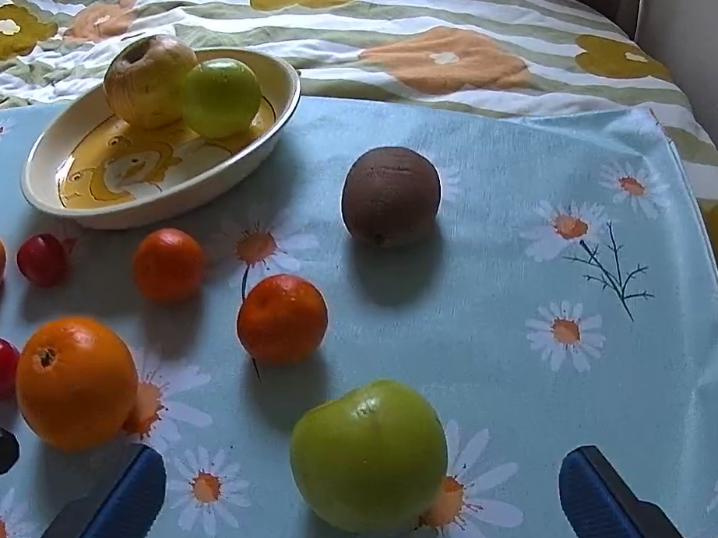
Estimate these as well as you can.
the green apple at [369, 455] width:
2.0 inches
lens-to-green apple at [369, 455] distance:
5.4 inches
